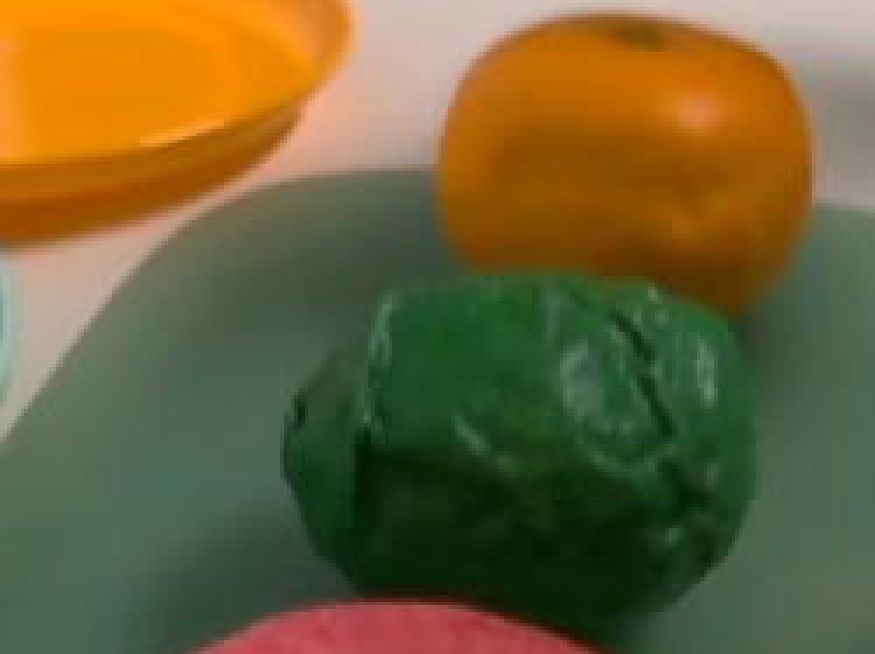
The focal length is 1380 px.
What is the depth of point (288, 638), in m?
0.123
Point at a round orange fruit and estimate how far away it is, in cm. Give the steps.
Location: (621, 145)
Edge pixels: (448, 121), (809, 187)
Apparent size = sqrt((809 - 448)^2 + (187 - 121)^2) = 367 px
Real size: about 7.0 cm
Distance = focal length * real size / apparent size = 1380 * 7.0 / 367 = 26.3 cm
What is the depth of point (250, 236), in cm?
31.8
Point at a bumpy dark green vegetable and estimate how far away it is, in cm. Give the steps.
Location: (526, 445)
Edge pixels: (290, 420), (755, 475)
Apparent size = sqrt((755 - 290)^2 + (475 - 420)^2) = 468 px
Real size: about 6.6 cm
Distance = focal length * real size / apparent size = 1380 * 6.6 / 468 = 19.5 cm
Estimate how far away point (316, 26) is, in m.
0.412
